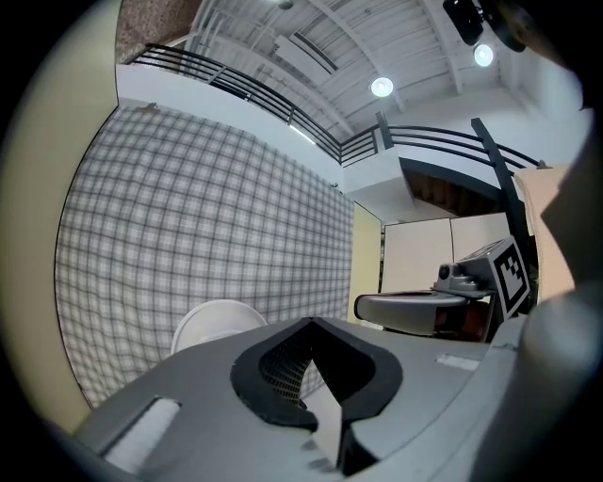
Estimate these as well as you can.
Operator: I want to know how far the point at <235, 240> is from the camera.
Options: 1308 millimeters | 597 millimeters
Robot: 597 millimeters
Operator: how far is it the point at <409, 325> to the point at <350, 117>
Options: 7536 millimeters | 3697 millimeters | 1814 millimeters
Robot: 3697 millimeters
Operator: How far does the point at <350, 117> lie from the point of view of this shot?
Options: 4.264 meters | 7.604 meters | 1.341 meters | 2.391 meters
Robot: 2.391 meters
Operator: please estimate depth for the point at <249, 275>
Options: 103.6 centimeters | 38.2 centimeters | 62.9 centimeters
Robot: 62.9 centimeters
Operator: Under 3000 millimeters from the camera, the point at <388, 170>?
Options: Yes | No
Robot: Yes
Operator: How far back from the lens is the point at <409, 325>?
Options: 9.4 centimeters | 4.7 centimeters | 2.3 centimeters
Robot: 9.4 centimeters
